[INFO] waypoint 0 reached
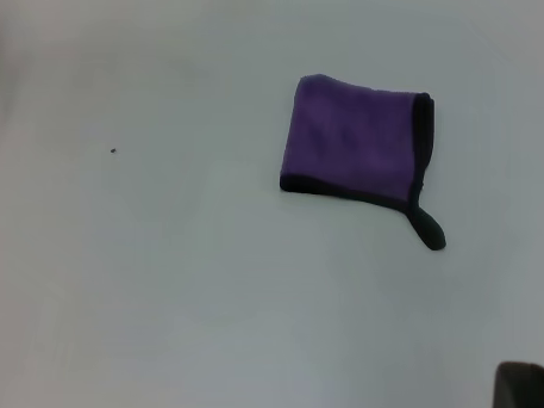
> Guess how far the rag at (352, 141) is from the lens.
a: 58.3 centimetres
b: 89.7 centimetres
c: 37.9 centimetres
a: 58.3 centimetres
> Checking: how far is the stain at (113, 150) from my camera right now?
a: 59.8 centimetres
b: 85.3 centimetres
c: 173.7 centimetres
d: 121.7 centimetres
a: 59.8 centimetres
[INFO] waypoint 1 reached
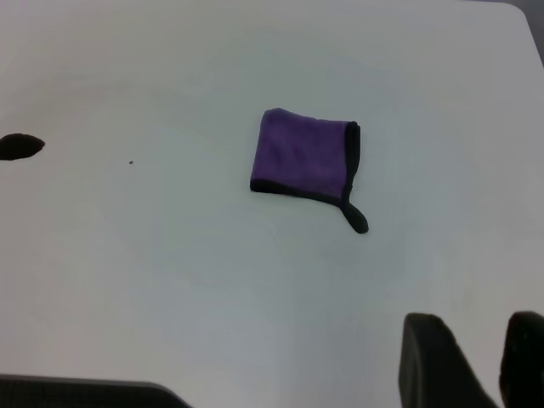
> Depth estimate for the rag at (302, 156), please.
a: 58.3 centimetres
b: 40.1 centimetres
a: 58.3 centimetres
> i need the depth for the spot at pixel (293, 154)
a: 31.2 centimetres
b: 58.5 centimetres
b: 58.5 centimetres
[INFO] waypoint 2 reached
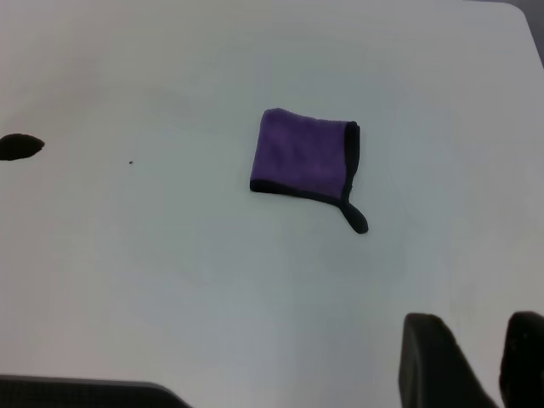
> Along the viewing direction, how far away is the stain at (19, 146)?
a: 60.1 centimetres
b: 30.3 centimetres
a: 60.1 centimetres
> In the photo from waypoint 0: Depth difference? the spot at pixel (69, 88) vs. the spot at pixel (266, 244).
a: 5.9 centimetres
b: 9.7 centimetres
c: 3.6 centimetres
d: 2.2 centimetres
b: 9.7 centimetres
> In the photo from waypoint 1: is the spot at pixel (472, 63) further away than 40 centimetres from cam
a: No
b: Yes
b: Yes
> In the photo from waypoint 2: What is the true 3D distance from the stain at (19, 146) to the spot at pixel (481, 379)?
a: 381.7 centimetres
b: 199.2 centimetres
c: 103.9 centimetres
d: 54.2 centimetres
d: 54.2 centimetres
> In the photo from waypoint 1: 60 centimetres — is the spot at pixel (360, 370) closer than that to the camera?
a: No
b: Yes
b: Yes
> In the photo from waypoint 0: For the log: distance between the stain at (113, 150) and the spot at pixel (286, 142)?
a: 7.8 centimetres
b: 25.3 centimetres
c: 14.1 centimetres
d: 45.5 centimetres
c: 14.1 centimetres
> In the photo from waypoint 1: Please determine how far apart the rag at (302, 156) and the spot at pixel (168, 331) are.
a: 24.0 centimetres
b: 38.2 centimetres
a: 24.0 centimetres
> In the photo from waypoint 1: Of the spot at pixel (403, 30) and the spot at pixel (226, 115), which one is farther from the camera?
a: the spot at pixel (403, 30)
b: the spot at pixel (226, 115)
a: the spot at pixel (403, 30)
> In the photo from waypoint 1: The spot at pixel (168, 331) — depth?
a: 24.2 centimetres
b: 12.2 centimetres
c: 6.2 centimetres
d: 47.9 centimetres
d: 47.9 centimetres
